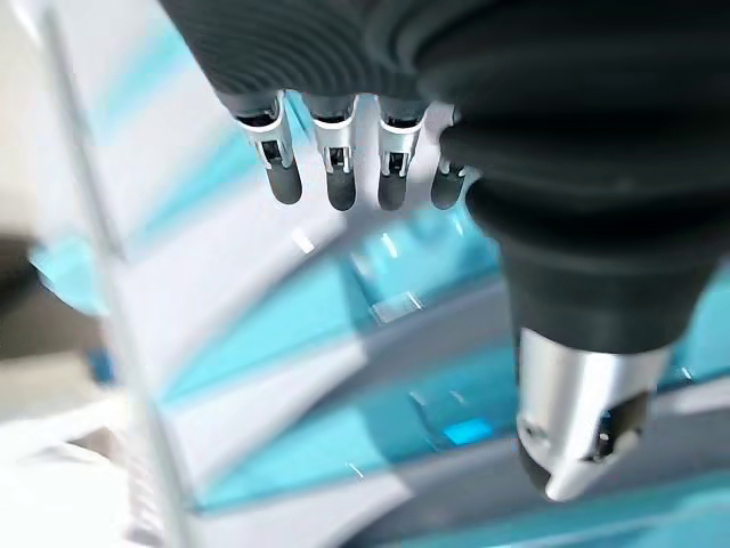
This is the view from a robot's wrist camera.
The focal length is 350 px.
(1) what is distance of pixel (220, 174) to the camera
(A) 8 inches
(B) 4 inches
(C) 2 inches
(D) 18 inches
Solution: A
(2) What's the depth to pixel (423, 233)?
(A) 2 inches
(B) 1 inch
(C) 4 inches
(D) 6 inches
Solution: D
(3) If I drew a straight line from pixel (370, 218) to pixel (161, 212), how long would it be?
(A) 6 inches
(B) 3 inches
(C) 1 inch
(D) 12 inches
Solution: A
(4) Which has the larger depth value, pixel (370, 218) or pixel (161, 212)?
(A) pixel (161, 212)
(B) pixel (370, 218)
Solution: A
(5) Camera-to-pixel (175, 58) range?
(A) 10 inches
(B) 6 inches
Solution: A
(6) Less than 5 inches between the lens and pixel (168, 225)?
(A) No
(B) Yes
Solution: A
